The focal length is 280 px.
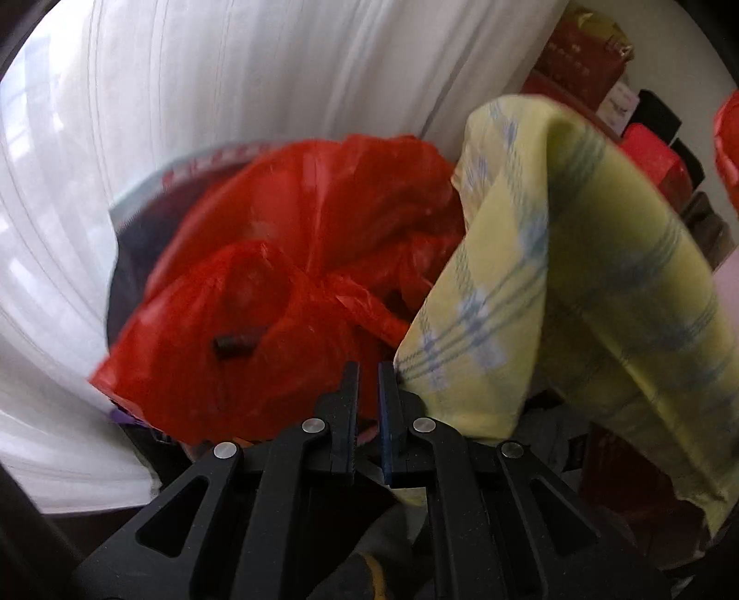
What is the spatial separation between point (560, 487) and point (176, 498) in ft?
0.309

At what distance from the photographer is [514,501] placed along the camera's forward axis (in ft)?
0.154

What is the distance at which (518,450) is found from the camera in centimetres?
6.3

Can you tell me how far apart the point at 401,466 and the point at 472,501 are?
23mm

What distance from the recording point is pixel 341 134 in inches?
12.20

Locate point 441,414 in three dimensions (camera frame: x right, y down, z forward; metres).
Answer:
(0.025, 0.040, 0.089)

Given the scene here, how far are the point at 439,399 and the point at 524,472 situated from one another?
4.0 cm

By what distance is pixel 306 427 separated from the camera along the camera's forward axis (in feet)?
0.243

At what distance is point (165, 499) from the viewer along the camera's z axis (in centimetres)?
4.2

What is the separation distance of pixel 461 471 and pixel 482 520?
0.051 feet

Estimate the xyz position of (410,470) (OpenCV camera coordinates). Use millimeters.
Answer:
(11, 45, 64)

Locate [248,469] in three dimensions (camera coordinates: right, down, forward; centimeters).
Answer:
(-3.2, 4.7, 6.2)

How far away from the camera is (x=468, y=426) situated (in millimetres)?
81

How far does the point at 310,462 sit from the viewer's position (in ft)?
0.212

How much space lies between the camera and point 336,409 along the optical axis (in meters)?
0.085

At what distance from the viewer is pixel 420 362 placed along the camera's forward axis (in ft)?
0.322
